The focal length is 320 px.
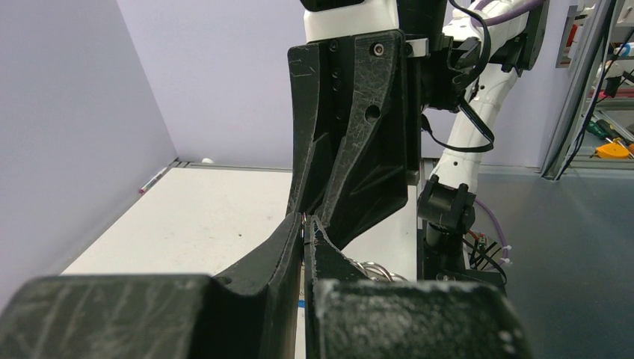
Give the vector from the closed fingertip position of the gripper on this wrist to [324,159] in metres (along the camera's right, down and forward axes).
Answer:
(0.011, -0.031, 0.039)

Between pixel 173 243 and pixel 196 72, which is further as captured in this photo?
pixel 196 72

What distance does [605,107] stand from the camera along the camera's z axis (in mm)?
1042

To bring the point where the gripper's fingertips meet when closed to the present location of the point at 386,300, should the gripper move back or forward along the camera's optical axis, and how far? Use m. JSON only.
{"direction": "back", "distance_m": 0.117}

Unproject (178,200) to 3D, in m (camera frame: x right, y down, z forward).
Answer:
(-0.352, 0.042, 0.830)

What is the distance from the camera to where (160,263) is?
2.147ft

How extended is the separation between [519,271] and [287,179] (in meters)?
0.544

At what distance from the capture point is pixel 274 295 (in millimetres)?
64

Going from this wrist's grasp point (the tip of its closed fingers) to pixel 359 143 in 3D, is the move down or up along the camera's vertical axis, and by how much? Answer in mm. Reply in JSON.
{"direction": "up", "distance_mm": 37}

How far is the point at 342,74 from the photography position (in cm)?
18.8

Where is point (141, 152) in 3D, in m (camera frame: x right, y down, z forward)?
(-0.490, -0.087, 0.909)

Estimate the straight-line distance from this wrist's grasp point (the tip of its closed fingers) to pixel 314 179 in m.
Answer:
0.037

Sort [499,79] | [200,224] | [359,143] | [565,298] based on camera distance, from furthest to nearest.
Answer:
[200,224], [565,298], [499,79], [359,143]

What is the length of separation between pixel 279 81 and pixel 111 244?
54.6cm

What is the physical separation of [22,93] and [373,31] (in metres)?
0.739

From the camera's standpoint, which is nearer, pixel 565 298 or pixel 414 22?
pixel 414 22

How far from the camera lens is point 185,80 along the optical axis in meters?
0.883

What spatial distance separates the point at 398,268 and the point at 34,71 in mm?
793

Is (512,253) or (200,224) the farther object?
(200,224)

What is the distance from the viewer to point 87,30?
0.726 metres

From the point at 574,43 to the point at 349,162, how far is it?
2.365 feet

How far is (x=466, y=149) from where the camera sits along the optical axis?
0.481m

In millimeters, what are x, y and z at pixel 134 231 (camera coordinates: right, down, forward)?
(-421, 111, 748)

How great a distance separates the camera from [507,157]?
77.5 cm

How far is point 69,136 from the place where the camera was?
2.305ft

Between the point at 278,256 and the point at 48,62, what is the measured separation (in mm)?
816

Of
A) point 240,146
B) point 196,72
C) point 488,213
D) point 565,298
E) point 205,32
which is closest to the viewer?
point 565,298
